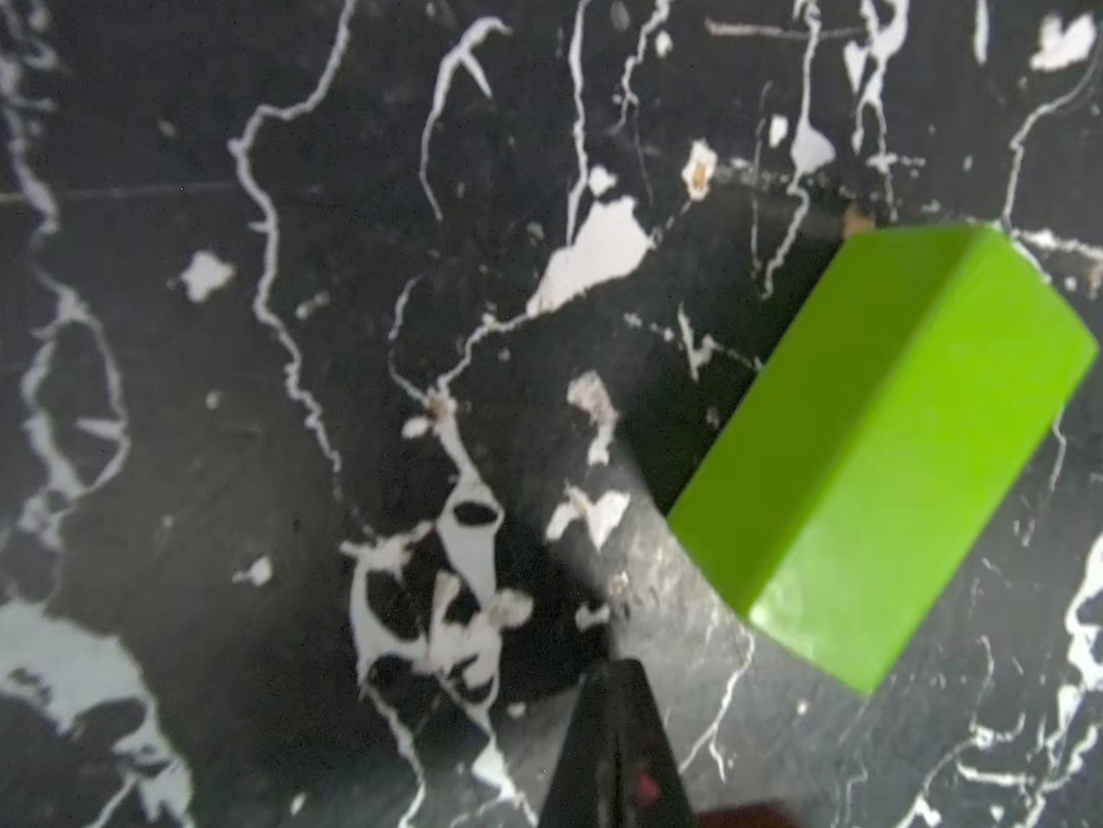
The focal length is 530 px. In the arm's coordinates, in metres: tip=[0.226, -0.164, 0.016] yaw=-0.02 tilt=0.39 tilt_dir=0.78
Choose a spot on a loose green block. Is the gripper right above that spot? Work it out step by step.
Loose green block: pixel (881, 460)
Going straight down, the gripper lands at: (609, 668)
Offset right in the picture ≈ 0.031 m
Offset up in the picture ≈ 0.046 m
Picture right, in the arm's axes = (cos(yaw), sin(yaw)) = (cos(-0.02), sin(-0.02)) = (1.000, -0.020)
Picture up, in the arm's axes = (-sin(yaw), cos(yaw)) = (0.020, 1.000)
Move = offset right * picture right + offset up * picture up = 0.031 * (1.000, -0.020) + 0.046 * (0.020, 1.000) = (0.032, 0.045) m
Target = tip + move = (0.226, -0.164) + (0.032, 0.045) = (0.258, -0.119) m
Distance to move = sqrt(0.032^2 + 0.045^2) = 0.055 m
Lined up (within 0.02 m)? 0.055 >= 0.02, so no
